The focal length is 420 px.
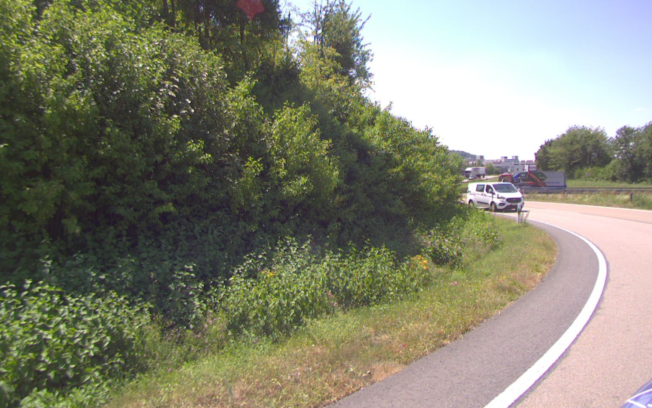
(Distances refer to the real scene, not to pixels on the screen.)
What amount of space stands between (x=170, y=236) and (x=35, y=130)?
7.37ft

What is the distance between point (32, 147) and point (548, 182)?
72025 millimetres

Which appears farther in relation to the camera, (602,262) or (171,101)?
(602,262)

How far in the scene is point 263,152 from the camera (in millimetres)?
8282

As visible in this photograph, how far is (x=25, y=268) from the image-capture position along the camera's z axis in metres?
4.76

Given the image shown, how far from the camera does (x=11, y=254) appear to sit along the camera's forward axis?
208 inches

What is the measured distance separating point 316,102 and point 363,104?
3.90m

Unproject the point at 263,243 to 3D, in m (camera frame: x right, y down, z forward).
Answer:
(-1.12, 0.67, 7.44)

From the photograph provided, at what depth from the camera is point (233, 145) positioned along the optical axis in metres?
8.16

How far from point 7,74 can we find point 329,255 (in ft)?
17.7

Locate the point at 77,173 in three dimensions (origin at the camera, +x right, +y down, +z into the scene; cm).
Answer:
(-311, -37, 510)

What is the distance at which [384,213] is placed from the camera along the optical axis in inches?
456

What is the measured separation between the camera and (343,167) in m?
10.5

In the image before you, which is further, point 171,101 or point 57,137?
point 171,101

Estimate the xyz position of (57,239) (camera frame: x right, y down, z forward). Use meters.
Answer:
(-3.59, 0.46, 5.46)

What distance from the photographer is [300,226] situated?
27.8 feet

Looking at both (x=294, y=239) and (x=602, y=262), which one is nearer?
(x=294, y=239)

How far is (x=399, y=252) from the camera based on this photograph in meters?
9.14

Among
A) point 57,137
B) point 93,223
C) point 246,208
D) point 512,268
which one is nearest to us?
point 57,137

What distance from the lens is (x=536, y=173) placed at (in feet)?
214

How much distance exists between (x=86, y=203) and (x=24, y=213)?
33.9 inches

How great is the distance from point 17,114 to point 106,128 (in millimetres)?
1443

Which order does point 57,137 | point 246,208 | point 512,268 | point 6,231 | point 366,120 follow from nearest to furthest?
point 6,231, point 57,137, point 246,208, point 512,268, point 366,120
